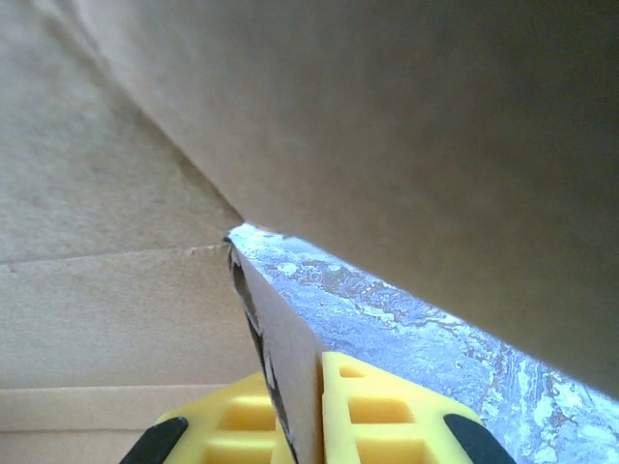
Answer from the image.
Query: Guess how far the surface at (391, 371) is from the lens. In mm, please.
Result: 235
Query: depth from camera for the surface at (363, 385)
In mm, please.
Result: 75
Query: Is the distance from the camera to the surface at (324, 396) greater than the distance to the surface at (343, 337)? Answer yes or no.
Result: No
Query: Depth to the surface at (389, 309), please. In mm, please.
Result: 267
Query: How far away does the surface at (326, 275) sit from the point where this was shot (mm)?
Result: 301
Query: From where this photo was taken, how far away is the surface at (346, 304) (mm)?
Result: 277
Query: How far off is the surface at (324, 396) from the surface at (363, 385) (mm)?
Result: 9
